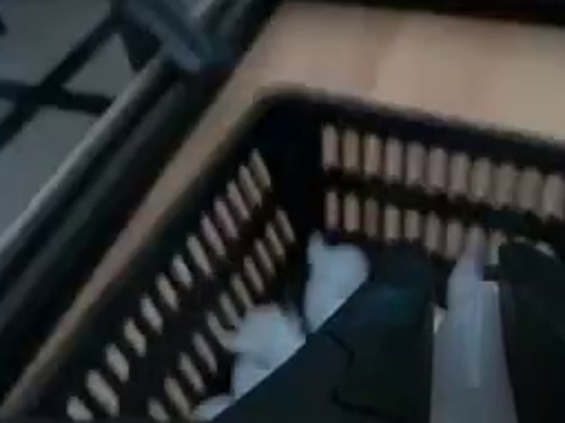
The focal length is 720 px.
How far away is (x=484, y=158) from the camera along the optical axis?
0.708ft

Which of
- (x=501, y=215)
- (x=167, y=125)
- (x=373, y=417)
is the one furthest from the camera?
(x=167, y=125)

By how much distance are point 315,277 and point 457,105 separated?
11.1 cm

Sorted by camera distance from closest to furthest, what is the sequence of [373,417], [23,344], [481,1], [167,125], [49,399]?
[373,417], [49,399], [23,344], [167,125], [481,1]

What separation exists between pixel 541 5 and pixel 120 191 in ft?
0.704

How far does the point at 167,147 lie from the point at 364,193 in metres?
0.094

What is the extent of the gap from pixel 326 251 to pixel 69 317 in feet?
0.285

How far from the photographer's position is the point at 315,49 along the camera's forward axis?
34.5 cm

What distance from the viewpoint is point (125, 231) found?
0.912 feet

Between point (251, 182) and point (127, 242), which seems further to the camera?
point (127, 242)

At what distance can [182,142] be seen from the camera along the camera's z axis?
308mm

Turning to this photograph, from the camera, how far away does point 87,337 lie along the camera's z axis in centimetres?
18.9

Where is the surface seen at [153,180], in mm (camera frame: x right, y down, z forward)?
(-48, -13, 292)

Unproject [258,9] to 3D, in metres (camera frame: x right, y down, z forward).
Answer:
(-0.012, -0.102, 0.366)

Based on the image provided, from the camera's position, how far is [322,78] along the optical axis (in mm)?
328

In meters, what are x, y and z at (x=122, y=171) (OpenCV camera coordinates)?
(-0.059, -0.016, 0.286)

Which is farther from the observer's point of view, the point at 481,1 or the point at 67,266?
the point at 481,1

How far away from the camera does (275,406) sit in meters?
0.063

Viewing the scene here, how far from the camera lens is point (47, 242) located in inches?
10.80

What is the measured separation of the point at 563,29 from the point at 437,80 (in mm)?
74

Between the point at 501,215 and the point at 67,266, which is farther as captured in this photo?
the point at 67,266

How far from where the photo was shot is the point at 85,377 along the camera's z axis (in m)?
0.188

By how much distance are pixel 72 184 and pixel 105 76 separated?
1715 mm
